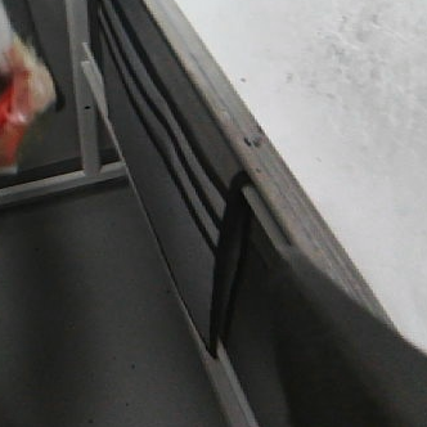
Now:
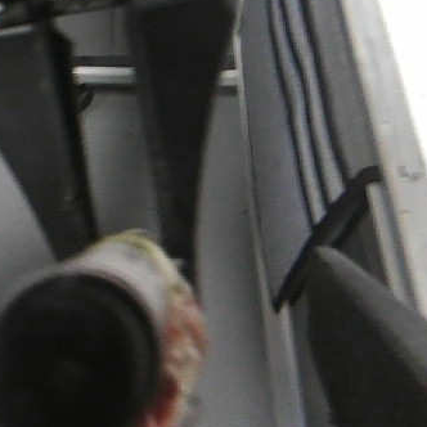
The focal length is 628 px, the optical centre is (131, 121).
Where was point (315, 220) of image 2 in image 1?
[214, 243]
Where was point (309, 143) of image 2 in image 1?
[188, 177]
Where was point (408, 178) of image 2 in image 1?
[252, 145]
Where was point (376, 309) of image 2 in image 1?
on the gripper
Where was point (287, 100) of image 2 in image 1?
[162, 150]
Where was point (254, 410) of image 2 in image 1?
out of view
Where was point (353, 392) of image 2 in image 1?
on the gripper
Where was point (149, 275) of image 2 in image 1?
moved
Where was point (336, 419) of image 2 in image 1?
on the gripper
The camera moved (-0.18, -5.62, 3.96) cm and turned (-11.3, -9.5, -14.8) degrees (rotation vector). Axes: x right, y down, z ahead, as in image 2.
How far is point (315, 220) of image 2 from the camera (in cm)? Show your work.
Same point in image 1: (214, 243)
Lens distortion: small
Corrected for the turn = (214, 243) rotated by (11.3, 9.5, 14.8) degrees = (301, 151)
Parallax in y = 151 − 220 = -69 px
Pixels from centre = 151 − 121 = 30 px
Depth = (focal length × move down − pixels from centre × move ahead) / parallax = (628 × (-5.62) − 30 × 3.96) / (-69) = (-3529.36 − 118.8) / (-69) = -3648.16 / (-69) = 52.9 cm
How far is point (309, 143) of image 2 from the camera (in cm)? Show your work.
Same point in image 1: (188, 177)
Lens distortion: small
Corrected for the turn = (188, 177) rotated by (11.3, 9.5, 14.8) degrees = (294, 81)
Parallax in y = 81 − 143 = -62 px
Pixels from centre = 81 − 121 = -40 px
Depth = (focal length × move down − pixels from centre × move ahead) / parallax = (628 × (-5.62) − (-40) × 3.96) / (-62) = (-3529.36 − (-158.4)) / (-62) = -3370.96 / (-62) = 54.4 cm
